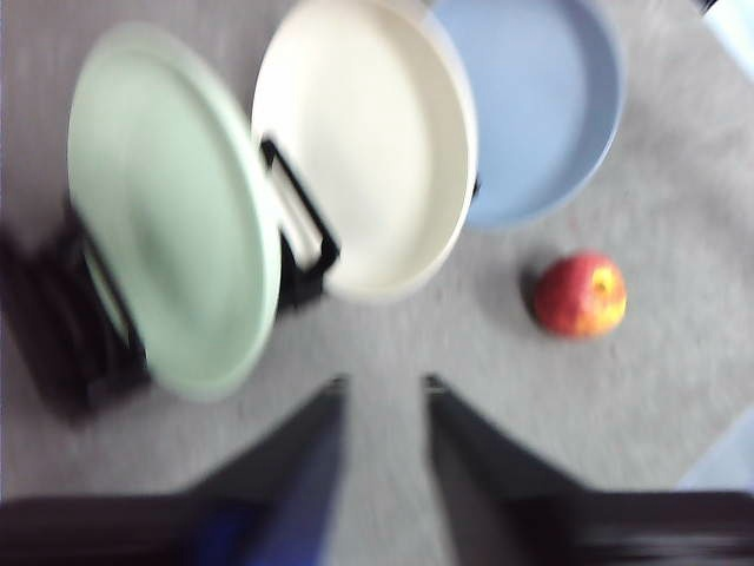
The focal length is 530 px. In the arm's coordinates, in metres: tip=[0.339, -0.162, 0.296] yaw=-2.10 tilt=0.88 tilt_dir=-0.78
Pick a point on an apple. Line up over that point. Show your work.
Apple: at (580, 294)
Spot straight below the gripper: (270, 505)
Gap right in the image ≈ 0.239 m
Gap up in the image ≈ 0.166 m
Image right, in the arm's axes = (cos(yaw), sin(yaw)) = (cos(-2.10), sin(-2.10)) = (-0.505, -0.863)
Image up, in the arm's axes = (-sin(yaw), cos(yaw)) = (0.863, -0.505)
Move = gap right · image right + gap up · image up = 0.239 · (-0.505, -0.863) + 0.166 · (0.863, -0.505) = (0.023, -0.290) m
Goal = tip + move = (0.339, -0.162) + (0.023, -0.290) = (0.362, -0.452) m
Length of the move = √(0.023² + (-0.290)²) = 0.291 m
Lined up before the move (within 0.02 m)? 0.291 ≥ 0.02, so no
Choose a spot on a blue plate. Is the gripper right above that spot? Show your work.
Blue plate: at (540, 58)
Spot straight below the gripper: (270, 505)
Gap right in the image ≈ 0.173 m
Gap up in the image ≈ 0.330 m
Image right, in the arm's axes = (cos(yaw), sin(yaw)) = (cos(-2.10), sin(-2.10)) = (-0.505, -0.863)
Image up, in the arm's axes = (-sin(yaw), cos(yaw)) = (0.863, -0.505)
Move = gap right · image right + gap up · image up = 0.173 · (-0.505, -0.863) + 0.330 · (0.863, -0.505) = (0.197, -0.316) m
Goal = tip + move = (0.339, -0.162) + (0.197, -0.316) = (0.536, -0.478) m
Length of the move = √(0.197² + (-0.316)²) = 0.372 m
Lined up (within 0.02 m)? 0.372 ≥ 0.02, so no
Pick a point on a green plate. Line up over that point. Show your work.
Green plate: at (171, 195)
Spot straight below the gripper: (270, 505)
Gap right in the image ≈ -0.088 m
Gap up in the image ≈ 0.169 m
Image right, in the arm's axes = (cos(yaw), sin(yaw)) = (cos(-2.10), sin(-2.10)) = (-0.505, -0.863)
Image up, in the arm's axes = (-sin(yaw), cos(yaw)) = (0.863, -0.505)
Move = gap right · image right + gap up · image up = -0.088 · (-0.505, -0.863) + 0.169 · (0.863, -0.505) = (0.190, -0.009) m
Goal = tip + move = (0.339, -0.162) + (0.190, -0.009) = (0.529, -0.171) m
Length of the move = √(0.190² + (-0.009)²) = 0.190 m
Lined up before the move (within 0.02 m)? 0.190 ≥ 0.02, so no
